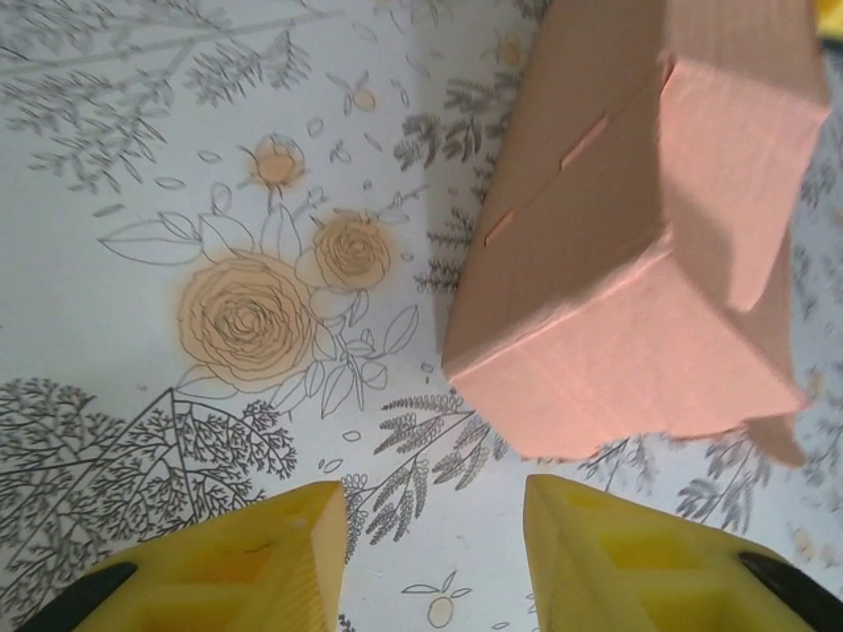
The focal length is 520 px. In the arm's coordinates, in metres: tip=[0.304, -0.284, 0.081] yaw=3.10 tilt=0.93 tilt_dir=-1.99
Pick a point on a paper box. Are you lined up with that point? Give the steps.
Paper box: pixel (622, 310)
Where the gripper would land, going straight down: (336, 513)
Gap right in the image ≈ 0.030 m
Gap up in the image ≈ 0.034 m
Image right, in the arm's axes = (cos(yaw), sin(yaw)) = (cos(3.10), sin(3.10)) = (-0.999, 0.042)
Image up, in the arm's axes = (-sin(yaw), cos(yaw)) = (-0.042, -0.999)
Move = gap right * image right + gap up * image up = 0.030 * (-0.999, 0.042) + 0.034 * (-0.042, -0.999) = (-0.031, -0.033) m
New position = tip + move = (0.304, -0.284) + (-0.031, -0.033) = (0.273, -0.317) m
Distance to move = sqrt((-0.031)^2 + (-0.033)^2) = 0.045 m
Lined up (within 0.02 m)? 0.045 >= 0.02, so no
